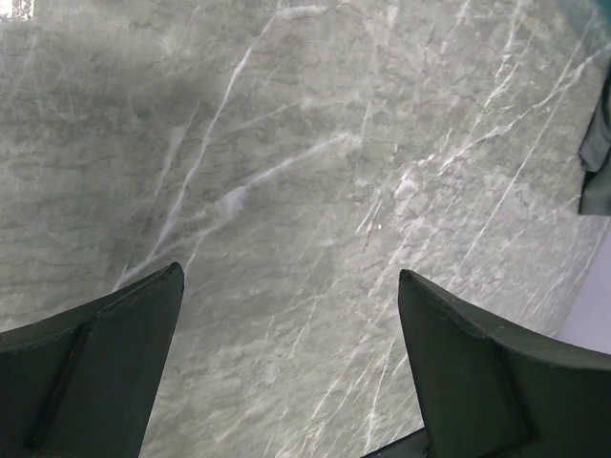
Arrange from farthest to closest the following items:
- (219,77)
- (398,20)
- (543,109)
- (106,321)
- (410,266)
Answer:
(543,109)
(410,266)
(398,20)
(219,77)
(106,321)

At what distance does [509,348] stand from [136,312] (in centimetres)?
9.7

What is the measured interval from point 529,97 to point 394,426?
1.187 feet

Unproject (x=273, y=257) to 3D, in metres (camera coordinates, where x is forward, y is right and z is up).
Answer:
(0.227, -0.019, -0.016)

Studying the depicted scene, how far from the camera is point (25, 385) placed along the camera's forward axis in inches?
2.62

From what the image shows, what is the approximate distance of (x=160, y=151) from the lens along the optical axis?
0.168 meters

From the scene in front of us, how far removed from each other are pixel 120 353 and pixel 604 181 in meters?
0.589

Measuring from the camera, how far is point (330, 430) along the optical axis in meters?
0.338

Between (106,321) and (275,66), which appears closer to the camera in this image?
(106,321)

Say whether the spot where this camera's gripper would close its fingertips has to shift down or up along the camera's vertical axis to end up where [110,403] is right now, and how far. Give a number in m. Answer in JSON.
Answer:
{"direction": "down", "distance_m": 0.027}

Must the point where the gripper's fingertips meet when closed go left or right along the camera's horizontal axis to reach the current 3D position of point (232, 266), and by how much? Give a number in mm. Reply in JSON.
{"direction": "left", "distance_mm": 35}

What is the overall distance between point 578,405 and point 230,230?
17.2cm

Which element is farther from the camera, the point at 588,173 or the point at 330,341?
the point at 588,173

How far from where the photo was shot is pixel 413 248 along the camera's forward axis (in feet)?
1.018

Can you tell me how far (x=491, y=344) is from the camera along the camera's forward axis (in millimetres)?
76

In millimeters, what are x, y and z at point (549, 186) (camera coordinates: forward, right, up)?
(424, 281, 51)

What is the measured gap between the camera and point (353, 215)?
0.254 m

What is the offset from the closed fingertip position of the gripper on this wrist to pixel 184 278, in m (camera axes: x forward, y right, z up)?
(0.048, -0.057, -0.007)

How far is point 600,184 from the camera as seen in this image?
0.483 meters

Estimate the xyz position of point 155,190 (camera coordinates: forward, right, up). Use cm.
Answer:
(17.2, -6.9, 1.9)

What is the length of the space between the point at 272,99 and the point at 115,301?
128mm

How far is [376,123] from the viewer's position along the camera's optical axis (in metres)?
0.237

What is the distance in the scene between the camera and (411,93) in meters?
0.245

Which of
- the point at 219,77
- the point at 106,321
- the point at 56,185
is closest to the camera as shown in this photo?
the point at 106,321

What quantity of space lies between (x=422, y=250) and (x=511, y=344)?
25.0cm

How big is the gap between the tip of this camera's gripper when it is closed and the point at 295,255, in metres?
0.088

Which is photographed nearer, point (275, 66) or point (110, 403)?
point (110, 403)
